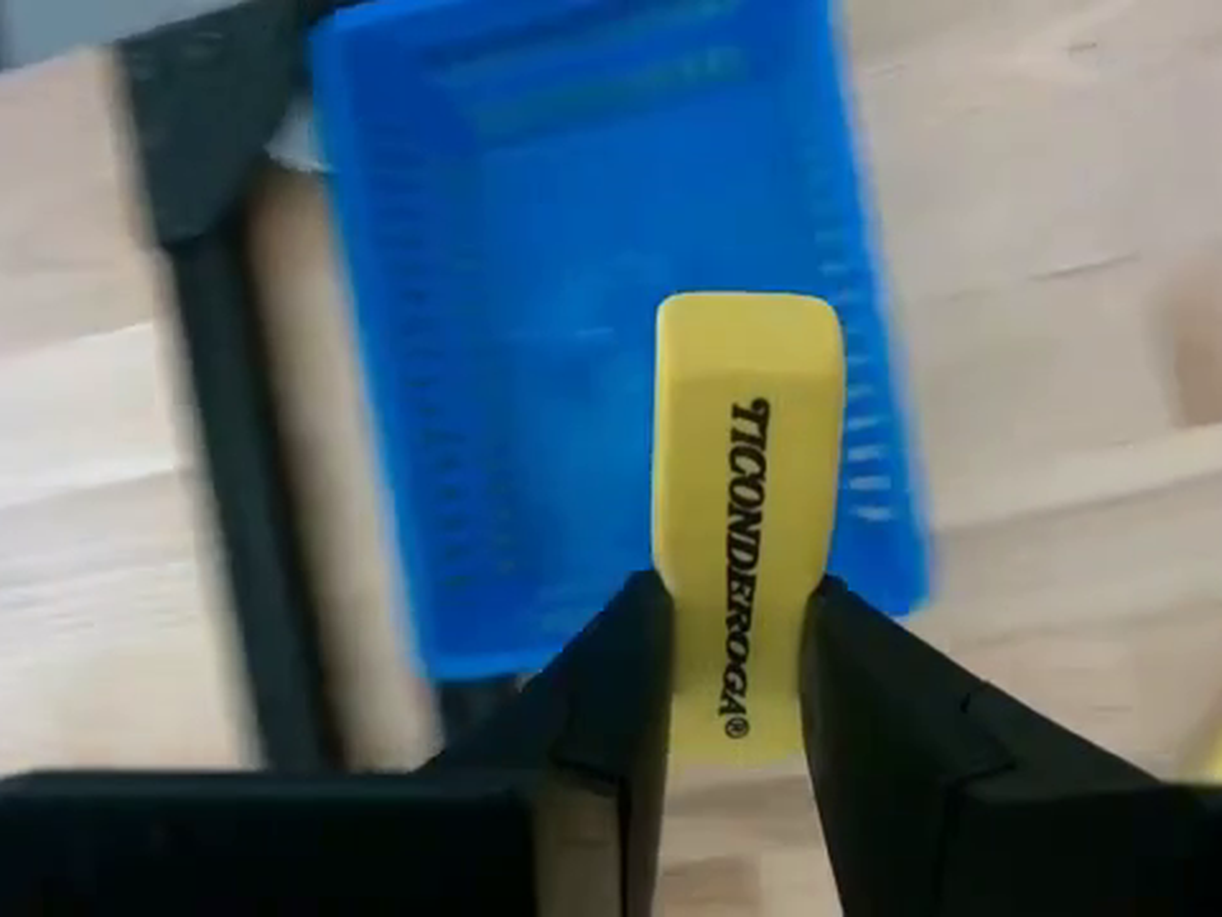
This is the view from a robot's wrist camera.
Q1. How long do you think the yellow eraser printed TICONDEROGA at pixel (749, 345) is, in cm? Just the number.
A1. 5.7

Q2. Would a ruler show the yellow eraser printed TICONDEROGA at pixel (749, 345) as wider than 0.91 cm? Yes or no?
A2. Yes.

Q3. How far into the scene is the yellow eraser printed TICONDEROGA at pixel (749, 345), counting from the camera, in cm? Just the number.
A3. 8.4

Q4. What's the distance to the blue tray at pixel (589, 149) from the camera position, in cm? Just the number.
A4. 23.4

